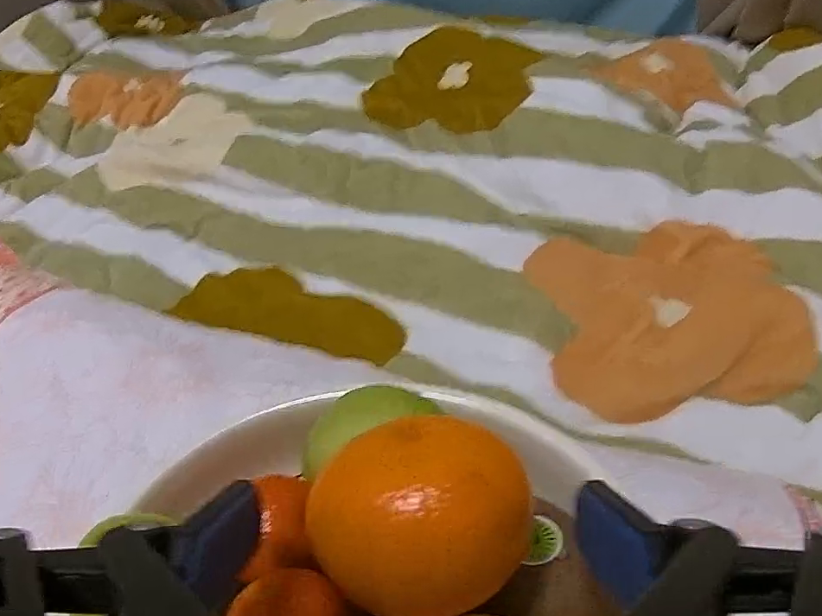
The span of the tangerine at [420, 515] from edge to edge is 2.2 inches.
From the viewpoint of this photo, the tangerine at [420, 515] is 5.7 inches away.
